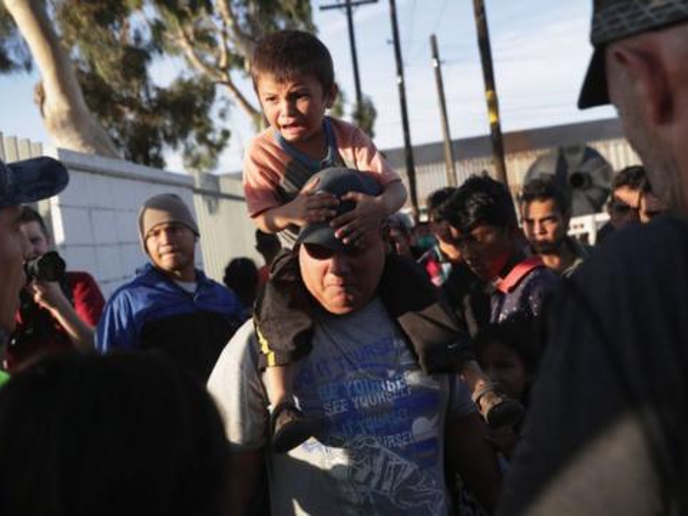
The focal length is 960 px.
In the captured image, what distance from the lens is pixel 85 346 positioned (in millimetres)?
4321

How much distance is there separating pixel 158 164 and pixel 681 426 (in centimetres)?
2544

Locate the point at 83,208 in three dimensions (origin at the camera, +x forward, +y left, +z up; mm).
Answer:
(9552, 2602, 495)

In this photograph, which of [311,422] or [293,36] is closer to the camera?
[311,422]

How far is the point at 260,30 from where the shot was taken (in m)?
23.9

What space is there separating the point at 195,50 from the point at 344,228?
22.3m

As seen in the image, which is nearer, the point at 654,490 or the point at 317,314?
the point at 654,490

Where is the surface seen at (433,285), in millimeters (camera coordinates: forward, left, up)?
(2803, -262, -82)

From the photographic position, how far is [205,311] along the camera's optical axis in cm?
471

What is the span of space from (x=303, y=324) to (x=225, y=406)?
1.01 ft

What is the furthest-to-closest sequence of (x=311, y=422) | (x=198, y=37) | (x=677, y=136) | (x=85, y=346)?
(x=198, y=37) > (x=85, y=346) > (x=311, y=422) > (x=677, y=136)

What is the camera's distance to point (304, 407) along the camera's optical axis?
261cm

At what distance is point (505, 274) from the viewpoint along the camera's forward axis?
4.05m

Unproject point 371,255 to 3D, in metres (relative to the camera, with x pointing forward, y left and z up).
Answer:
(2.73, -0.08, 0.01)

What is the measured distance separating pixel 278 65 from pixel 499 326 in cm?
124

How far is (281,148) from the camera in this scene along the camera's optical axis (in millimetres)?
3388

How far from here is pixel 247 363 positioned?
8.81 ft

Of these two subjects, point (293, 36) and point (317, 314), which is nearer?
point (317, 314)

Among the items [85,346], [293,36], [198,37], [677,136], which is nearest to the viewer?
[677,136]

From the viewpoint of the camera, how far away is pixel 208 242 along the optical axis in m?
14.7

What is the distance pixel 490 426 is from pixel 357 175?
85 cm

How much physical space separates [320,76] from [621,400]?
101 inches

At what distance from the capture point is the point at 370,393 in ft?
8.51
